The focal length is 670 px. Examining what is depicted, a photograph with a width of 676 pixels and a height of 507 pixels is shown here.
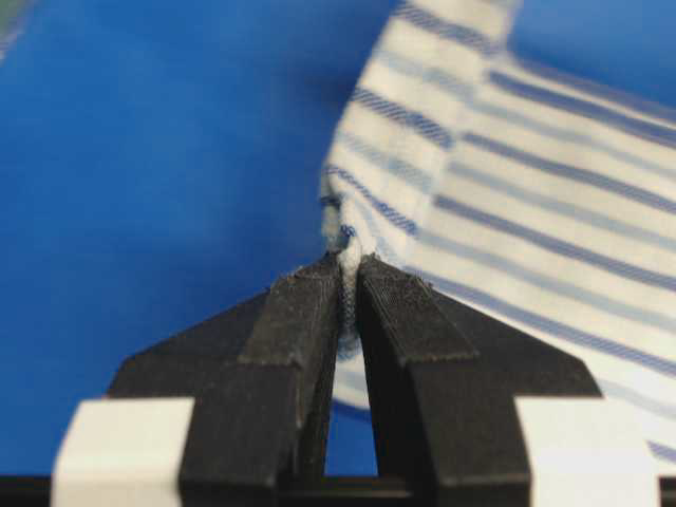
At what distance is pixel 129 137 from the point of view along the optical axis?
256 mm

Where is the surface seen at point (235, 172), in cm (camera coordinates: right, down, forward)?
(-3.4, -3.2, 24.5)

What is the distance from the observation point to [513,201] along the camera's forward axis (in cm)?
22.5

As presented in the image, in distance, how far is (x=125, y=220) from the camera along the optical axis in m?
0.24

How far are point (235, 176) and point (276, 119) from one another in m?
0.03

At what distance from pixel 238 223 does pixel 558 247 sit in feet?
0.36

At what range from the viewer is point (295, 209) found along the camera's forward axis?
0.24 m

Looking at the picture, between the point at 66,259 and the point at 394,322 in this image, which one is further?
the point at 66,259

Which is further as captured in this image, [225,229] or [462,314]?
[225,229]

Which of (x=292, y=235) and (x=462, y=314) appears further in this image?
(x=292, y=235)

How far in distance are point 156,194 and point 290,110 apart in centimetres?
5.9

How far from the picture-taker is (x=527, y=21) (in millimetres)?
255

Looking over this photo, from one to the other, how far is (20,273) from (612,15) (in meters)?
0.24

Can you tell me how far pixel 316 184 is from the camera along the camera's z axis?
0.789 ft

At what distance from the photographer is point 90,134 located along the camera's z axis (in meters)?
0.26

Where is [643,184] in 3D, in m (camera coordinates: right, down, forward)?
(0.108, -0.026, 0.226)

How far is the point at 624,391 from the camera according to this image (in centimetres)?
20.2

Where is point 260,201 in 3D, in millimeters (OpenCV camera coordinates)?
(-24, -21, 240)

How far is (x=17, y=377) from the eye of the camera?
0.22m

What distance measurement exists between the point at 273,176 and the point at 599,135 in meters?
0.12
